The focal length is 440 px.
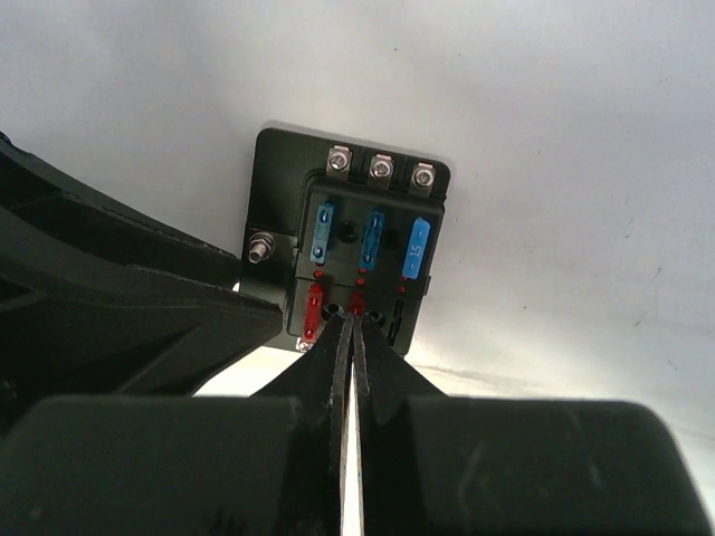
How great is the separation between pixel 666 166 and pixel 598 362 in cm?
8.1

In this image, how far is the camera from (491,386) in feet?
0.619

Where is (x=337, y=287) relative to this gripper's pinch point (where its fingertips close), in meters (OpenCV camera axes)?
(-0.003, -0.012, 0.012)

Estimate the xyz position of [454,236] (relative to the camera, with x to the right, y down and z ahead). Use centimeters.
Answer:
(3.6, -1.3, 16.8)

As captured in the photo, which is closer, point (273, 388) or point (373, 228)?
point (273, 388)

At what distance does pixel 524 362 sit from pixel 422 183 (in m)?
0.089

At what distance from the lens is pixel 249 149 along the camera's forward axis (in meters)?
0.159

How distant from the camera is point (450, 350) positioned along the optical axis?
7.21 inches

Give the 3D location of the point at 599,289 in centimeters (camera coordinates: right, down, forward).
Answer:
(9.5, 0.7, 17.4)

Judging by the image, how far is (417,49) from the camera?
5.81 inches

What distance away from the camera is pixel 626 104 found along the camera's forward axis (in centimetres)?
15.2

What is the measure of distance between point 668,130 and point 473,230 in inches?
3.00

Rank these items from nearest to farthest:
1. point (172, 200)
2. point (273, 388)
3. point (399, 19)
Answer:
point (273, 388), point (399, 19), point (172, 200)

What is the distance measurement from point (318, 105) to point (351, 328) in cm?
8.1

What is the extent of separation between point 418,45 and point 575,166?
0.071 m

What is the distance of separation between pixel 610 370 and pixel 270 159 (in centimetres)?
16.3

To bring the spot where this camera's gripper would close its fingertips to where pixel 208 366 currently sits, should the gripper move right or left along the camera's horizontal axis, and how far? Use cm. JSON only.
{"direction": "left", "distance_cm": 3.9}

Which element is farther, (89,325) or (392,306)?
(392,306)

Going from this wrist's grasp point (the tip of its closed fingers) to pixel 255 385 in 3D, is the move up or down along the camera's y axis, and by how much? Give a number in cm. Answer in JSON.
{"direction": "down", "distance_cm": 3.2}

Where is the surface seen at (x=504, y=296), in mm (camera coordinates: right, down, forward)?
(57, 10, 175)

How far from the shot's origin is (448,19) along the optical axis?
0.475ft

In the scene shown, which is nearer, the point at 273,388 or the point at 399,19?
the point at 273,388

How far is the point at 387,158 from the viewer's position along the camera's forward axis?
0.151 meters

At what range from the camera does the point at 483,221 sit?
16.6 centimetres

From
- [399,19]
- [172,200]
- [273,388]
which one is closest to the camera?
[273,388]

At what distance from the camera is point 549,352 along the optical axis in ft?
0.599

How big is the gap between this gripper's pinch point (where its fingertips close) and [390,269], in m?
0.027
